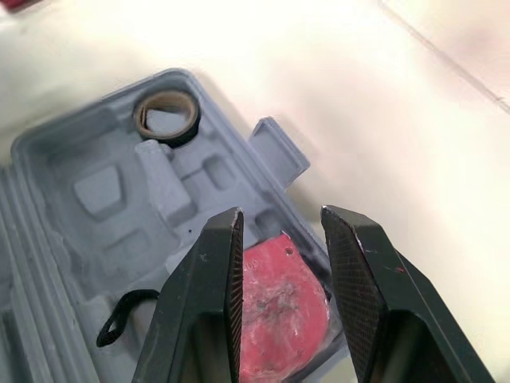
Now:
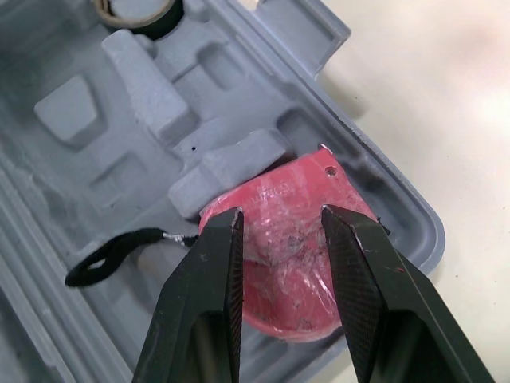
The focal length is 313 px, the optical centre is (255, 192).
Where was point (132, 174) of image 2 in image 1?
[139, 245]
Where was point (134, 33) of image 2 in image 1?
[159, 143]
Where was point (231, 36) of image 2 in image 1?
[230, 152]
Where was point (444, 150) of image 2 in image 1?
hidden
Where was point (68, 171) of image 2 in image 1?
[90, 237]
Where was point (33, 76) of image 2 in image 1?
[78, 162]
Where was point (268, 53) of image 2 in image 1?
[253, 168]
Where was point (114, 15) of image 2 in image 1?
[148, 128]
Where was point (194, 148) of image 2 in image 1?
[190, 231]
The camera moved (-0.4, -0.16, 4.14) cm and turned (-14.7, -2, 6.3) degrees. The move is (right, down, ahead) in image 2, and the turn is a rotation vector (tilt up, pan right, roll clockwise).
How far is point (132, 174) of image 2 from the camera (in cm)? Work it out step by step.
Same point in image 1: (139, 245)
Lens distortion: small
Without the rotation = (139, 245) rotated by (14.7, 2, -6.3) degrees = (155, 176)
Shift in x = 155 - 132 = 23 px
Pixels from centre = 155 - 255 = -100 px
Depth = (focal length * move right - pixels from centre * move ahead) / shift = (313 * (-0.4) - (-100) * 4.14) / 23 = (-125.2 - (-414)) / 23 = 288.8 / 23 = 12.6 cm
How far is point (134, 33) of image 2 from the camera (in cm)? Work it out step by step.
Same point in image 1: (159, 143)
Lens distortion: small
Without the rotation = (159, 143) rotated by (14.7, 2, -6.3) degrees = (155, 68)
Shift in y = 68 - 33 = 35 px
Pixels from centre = 68 - 192 = -124 px
Depth = (focal length * move down - pixels from centre * move ahead) / shift = (313 * (-0.16) - (-124) * 4.14) / 35 = (-50.08 - (-513.36)) / 35 = 463.28 / 35 = 13.2 cm
